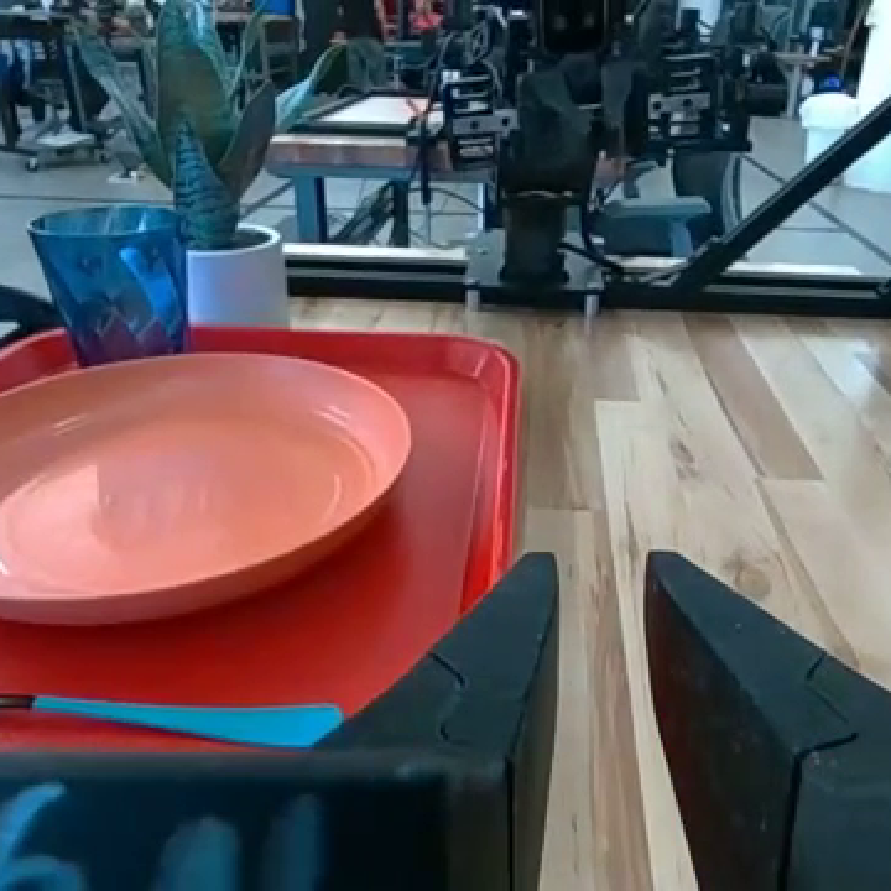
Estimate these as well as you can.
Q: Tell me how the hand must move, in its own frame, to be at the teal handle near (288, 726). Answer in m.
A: 0.101 to the left, 0.137 down, 0.142 forward
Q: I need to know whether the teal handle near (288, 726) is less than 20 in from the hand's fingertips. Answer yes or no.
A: yes
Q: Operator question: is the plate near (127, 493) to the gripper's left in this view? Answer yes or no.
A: yes
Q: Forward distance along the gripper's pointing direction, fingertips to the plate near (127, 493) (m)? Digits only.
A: 0.297
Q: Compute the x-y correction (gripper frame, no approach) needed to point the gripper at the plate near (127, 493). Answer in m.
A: 0.231 to the left, 0.111 down
